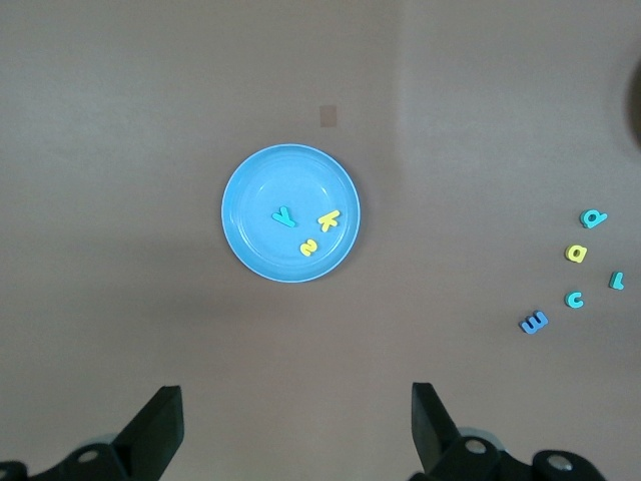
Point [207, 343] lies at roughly 24.1 inches from the camera.
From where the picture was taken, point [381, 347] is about 23.9 inches away.
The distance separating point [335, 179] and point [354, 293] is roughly 6.8 inches.
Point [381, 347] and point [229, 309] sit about 9.6 inches from each other.
